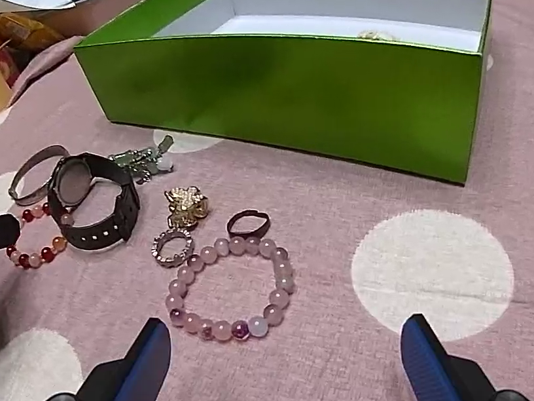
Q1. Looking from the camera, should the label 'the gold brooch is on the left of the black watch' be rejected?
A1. yes

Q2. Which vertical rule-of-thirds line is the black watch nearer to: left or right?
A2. left

